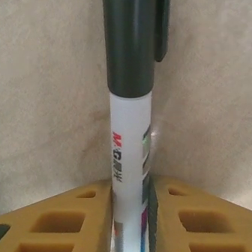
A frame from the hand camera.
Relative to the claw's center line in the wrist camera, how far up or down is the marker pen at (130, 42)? 5.5 cm up
